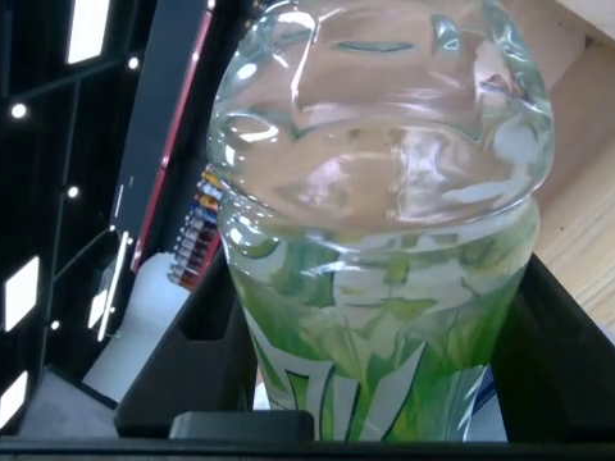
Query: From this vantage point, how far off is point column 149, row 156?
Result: 207.4 cm.
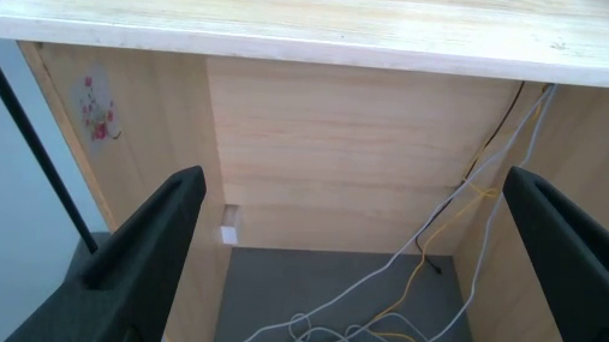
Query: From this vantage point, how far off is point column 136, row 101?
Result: 56.2 cm.
